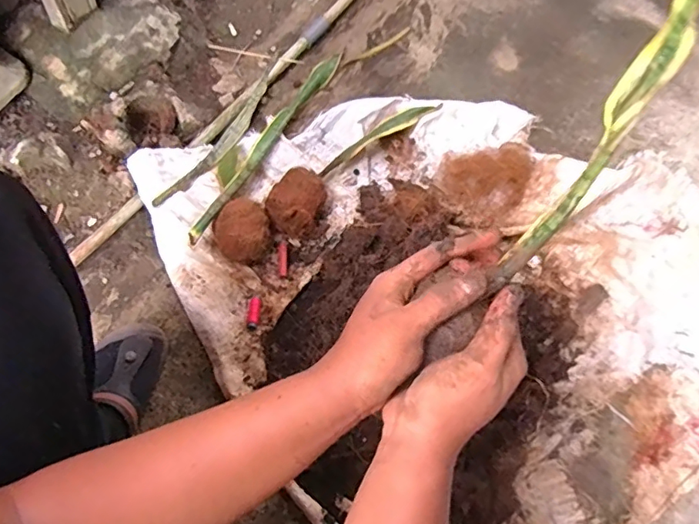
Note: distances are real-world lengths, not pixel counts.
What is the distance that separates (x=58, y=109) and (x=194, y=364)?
47.8cm

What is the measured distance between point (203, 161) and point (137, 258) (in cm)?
19.1

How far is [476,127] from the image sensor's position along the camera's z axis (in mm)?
974

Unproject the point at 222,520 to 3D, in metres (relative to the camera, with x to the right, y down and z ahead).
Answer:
(-0.087, 0.176, 0.358)

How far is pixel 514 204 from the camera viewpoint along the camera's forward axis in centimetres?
91.6

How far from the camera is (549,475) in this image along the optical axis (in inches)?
29.46

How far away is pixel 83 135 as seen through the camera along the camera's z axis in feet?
2.695

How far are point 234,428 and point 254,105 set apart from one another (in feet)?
2.226

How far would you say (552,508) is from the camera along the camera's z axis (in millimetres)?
733

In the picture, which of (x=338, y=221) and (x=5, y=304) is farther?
(x=338, y=221)

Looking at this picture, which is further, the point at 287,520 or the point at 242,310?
the point at 242,310

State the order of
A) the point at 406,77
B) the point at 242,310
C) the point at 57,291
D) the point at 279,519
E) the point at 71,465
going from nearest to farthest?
the point at 71,465 → the point at 57,291 → the point at 279,519 → the point at 242,310 → the point at 406,77

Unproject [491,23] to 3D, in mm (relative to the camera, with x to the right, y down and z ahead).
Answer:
(275, -472, 1099)

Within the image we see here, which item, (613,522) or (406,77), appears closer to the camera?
(613,522)

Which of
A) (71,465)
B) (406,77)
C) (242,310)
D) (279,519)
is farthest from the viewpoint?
(406,77)

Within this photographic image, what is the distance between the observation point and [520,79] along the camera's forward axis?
105.4 cm

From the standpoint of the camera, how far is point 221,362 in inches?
29.46

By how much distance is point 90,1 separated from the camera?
814 millimetres

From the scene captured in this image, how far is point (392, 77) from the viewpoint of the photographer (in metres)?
1.014

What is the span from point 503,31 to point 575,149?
0.286 meters

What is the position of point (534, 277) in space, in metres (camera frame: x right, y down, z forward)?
(0.285, 0.024, 0.887)

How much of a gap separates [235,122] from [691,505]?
0.861 m

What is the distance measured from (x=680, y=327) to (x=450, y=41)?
2.081 ft
